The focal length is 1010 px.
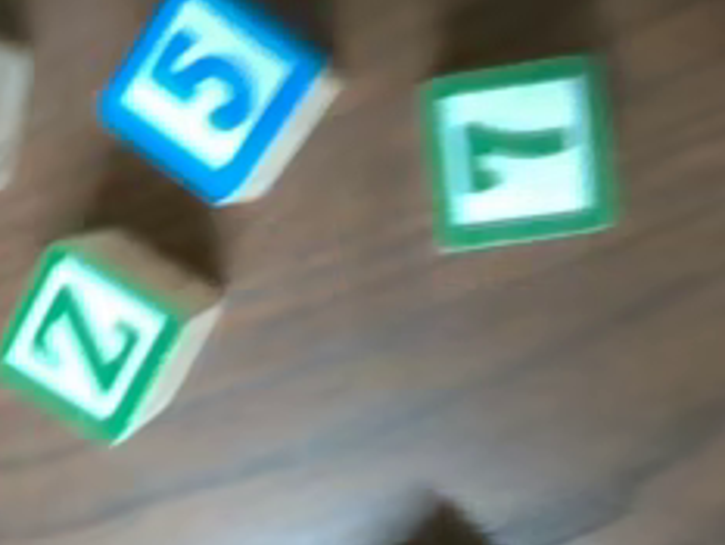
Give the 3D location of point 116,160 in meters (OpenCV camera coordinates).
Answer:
(-0.053, -0.024, 0.217)

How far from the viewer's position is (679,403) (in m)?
0.211

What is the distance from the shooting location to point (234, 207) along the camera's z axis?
0.706ft

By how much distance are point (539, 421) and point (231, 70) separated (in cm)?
9.6

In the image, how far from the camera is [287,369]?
0.712ft

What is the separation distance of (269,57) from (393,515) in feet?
0.331

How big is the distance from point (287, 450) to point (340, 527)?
2.1 centimetres

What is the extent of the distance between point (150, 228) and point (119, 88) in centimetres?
4.1

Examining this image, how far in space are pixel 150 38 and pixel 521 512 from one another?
0.401 ft

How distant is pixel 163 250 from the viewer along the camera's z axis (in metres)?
0.217

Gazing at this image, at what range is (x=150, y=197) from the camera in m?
0.217

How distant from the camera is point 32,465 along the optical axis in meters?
0.225

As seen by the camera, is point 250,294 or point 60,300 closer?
point 60,300

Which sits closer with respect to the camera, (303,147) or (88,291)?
(88,291)

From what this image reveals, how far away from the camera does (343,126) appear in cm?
21.2

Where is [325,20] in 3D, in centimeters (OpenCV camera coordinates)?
(-0.8, -5.1, 21.0)

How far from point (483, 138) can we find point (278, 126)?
0.036 metres

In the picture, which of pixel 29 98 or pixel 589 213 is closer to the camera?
pixel 589 213

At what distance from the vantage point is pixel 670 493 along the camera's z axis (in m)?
0.212

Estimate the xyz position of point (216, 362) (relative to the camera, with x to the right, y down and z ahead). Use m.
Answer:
(-0.032, 0.020, 0.219)

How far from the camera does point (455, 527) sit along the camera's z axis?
0.712 ft
